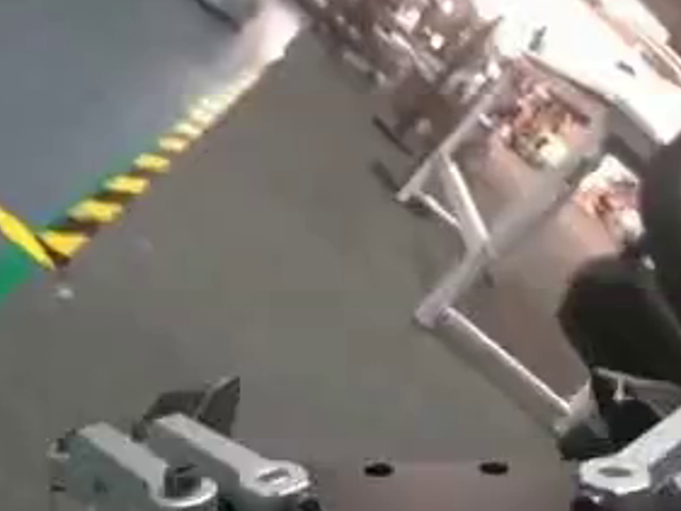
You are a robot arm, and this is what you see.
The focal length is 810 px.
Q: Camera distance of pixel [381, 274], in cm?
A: 243.8
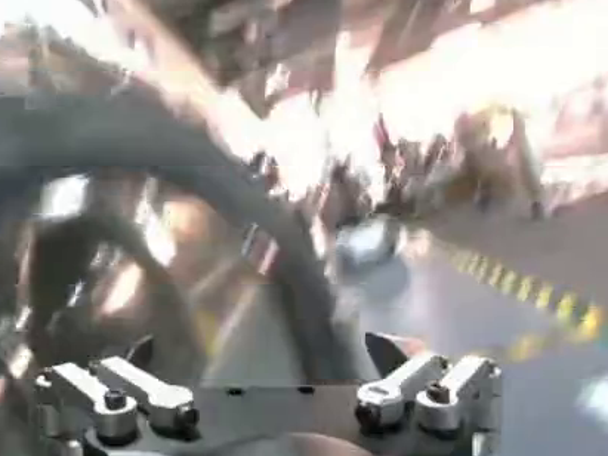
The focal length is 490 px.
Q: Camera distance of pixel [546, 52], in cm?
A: 549.0
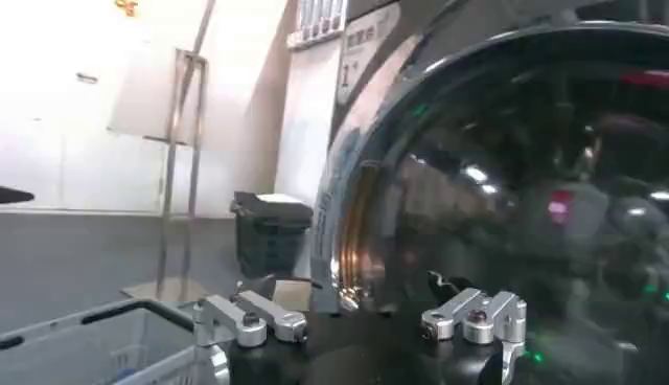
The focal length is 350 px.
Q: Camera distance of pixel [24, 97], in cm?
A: 267.0
